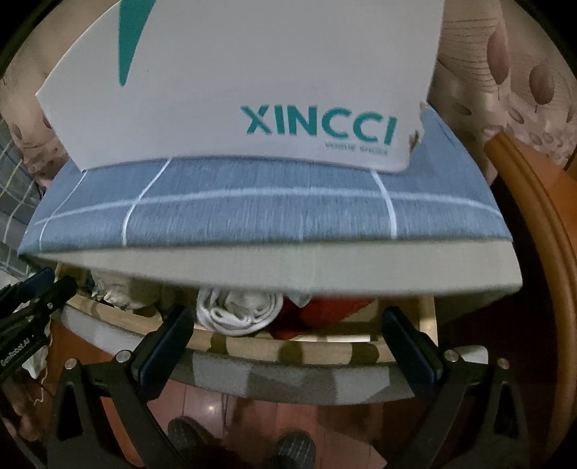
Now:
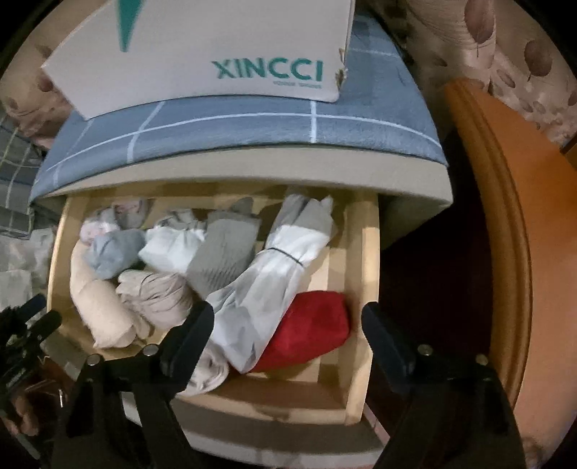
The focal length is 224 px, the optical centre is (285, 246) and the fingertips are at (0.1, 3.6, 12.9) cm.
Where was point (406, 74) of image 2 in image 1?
[450, 131]
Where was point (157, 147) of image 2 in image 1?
[161, 229]
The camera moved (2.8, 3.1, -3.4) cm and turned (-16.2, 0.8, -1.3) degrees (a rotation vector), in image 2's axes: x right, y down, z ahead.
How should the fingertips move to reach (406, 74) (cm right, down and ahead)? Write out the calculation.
Same point in image 1: (450, 131)
Lens distortion: too large to triangulate
Estimated depth ≈ 13.5 cm
Right of the camera ≈ 11.0 cm
Down from the camera ≈ -15.7 cm
Offset = (right, down, depth) − fingertips = (11.0, -15.7, 13.5) − (0.1, 3.6, 12.9) = (10.9, -19.3, 0.6) cm
Is that point where the fingertips would close? no
